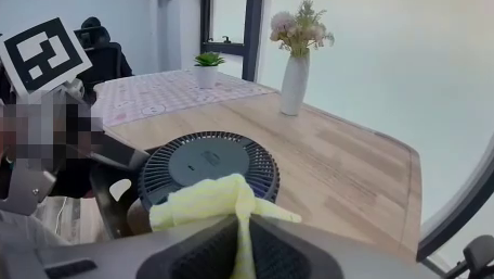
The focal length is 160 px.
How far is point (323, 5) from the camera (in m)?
0.775
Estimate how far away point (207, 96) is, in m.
0.618
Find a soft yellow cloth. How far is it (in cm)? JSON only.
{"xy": [225, 197], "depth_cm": 12.1}
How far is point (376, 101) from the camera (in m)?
0.716
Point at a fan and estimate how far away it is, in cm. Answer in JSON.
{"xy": [194, 157], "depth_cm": 16.2}
